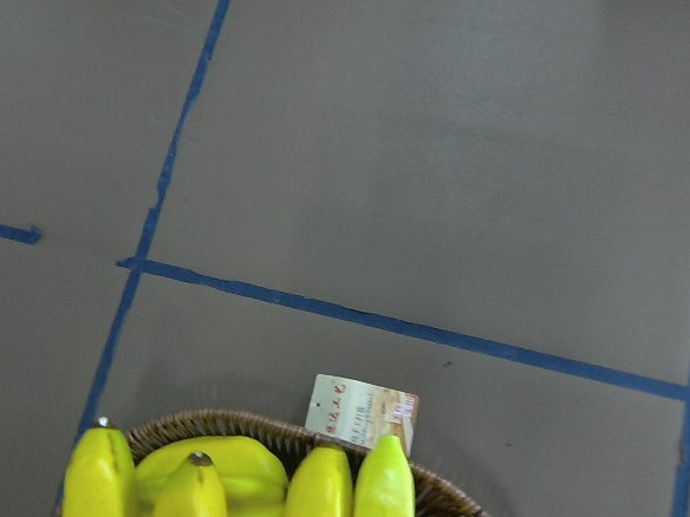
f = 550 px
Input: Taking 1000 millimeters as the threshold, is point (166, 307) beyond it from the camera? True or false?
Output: false
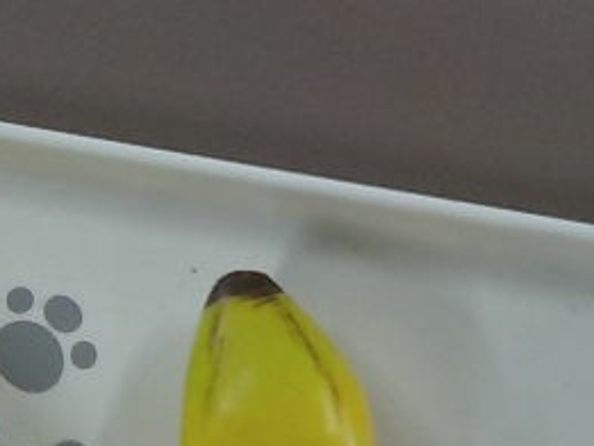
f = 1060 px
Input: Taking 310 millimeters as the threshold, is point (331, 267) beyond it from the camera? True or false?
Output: false
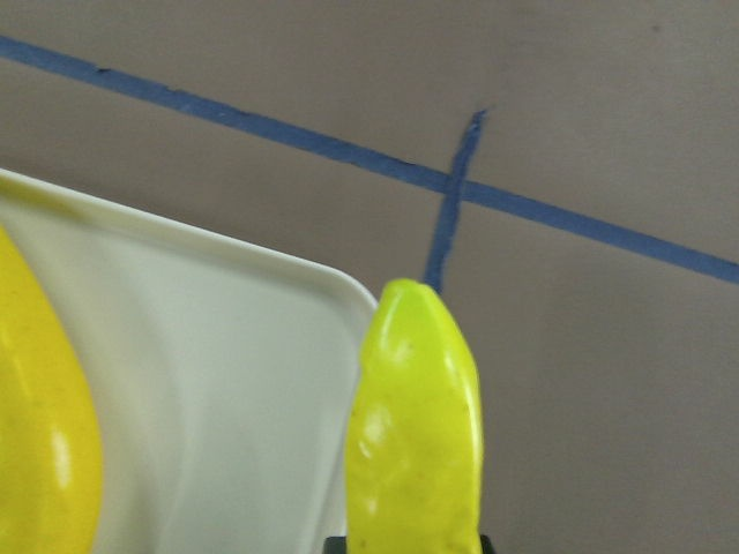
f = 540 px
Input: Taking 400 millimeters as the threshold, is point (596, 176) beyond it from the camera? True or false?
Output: false
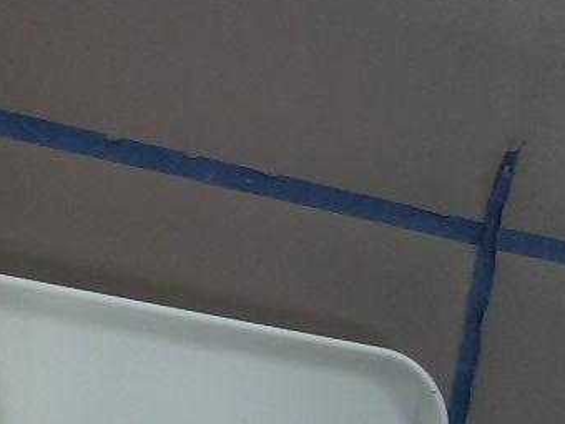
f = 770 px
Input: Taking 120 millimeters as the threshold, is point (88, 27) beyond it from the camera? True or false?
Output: true
